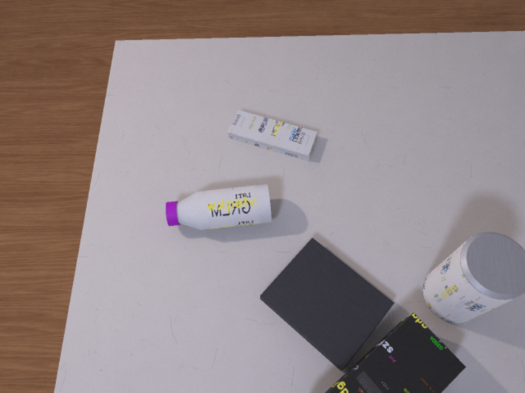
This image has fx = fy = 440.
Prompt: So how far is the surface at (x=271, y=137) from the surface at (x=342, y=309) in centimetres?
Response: roughly 24.6 cm

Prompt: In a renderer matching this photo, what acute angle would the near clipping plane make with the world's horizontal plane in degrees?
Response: roughly 26°

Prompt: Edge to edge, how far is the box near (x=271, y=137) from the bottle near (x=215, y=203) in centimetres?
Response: roughly 6.7 cm

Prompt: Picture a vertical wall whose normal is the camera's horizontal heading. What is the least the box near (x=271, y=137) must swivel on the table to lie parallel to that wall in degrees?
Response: roughly 19°

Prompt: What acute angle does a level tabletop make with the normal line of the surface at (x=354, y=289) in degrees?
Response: roughly 90°

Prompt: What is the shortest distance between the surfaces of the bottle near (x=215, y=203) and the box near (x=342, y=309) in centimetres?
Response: roughly 5.0 cm

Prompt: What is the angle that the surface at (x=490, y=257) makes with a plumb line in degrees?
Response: roughly 90°

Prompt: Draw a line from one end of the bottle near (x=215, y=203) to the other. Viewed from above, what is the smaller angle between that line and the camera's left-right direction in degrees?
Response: roughly 6°

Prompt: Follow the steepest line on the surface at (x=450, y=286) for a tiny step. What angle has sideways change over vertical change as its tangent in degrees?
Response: roughly 0°

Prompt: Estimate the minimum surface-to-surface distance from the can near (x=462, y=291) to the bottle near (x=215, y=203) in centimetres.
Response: roughly 19.3 cm

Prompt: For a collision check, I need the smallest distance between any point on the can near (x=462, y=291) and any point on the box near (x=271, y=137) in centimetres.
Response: roughly 20.9 cm

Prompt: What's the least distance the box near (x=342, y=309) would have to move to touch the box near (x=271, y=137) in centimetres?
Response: roughly 11.8 cm

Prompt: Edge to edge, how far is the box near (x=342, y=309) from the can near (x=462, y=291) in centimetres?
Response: roughly 3.9 cm

